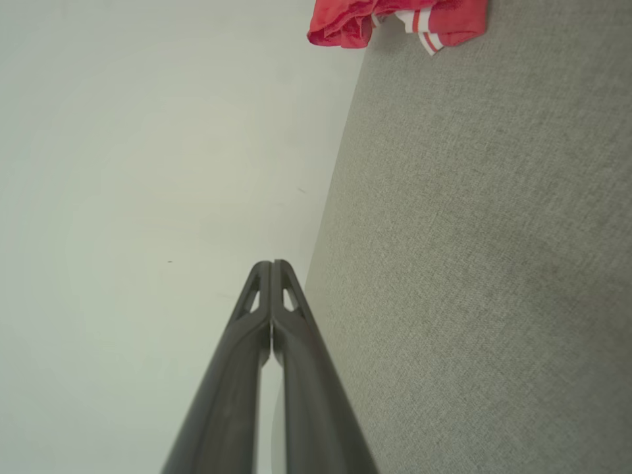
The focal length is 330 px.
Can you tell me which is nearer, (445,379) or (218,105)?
(445,379)

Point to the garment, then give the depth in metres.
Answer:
[457, 20], 0.210 metres

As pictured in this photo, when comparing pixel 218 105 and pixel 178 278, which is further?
pixel 178 278

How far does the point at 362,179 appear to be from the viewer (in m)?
0.336

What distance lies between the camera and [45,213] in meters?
0.535

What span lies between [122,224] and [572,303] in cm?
64.6

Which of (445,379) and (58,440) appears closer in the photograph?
(445,379)

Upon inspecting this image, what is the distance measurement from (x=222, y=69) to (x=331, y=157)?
0.227m

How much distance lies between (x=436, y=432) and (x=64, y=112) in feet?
2.117

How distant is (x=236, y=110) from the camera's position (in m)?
0.539

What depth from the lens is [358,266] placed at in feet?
1.000

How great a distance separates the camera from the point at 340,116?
57.1 centimetres

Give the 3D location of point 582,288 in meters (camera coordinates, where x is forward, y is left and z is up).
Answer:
(0.127, -0.099, -0.020)

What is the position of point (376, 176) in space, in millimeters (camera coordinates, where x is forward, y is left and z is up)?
(304, -53, 55)

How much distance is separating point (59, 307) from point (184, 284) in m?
0.251

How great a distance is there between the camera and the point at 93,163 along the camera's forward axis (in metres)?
0.527

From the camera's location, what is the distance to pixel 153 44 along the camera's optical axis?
1.580ft

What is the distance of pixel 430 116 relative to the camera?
23.1 cm
